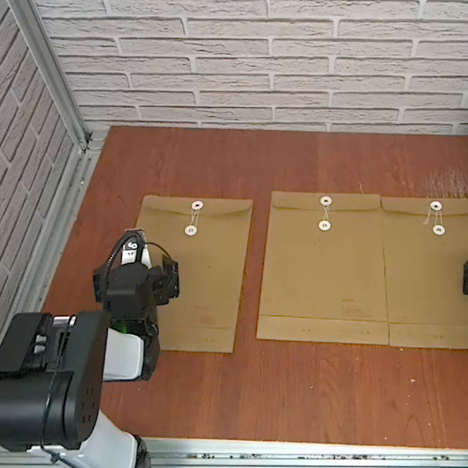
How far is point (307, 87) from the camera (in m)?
1.164
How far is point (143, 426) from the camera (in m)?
0.829
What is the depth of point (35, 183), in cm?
107.6
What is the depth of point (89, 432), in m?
0.480
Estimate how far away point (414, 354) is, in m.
0.904
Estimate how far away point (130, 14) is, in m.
1.030
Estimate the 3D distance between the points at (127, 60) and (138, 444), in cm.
77.4
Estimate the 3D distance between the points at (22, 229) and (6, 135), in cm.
19.5
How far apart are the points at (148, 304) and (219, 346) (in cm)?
20.4
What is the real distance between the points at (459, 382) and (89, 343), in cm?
63.6
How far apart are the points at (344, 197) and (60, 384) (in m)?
0.744
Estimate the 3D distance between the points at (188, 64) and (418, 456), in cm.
87.8
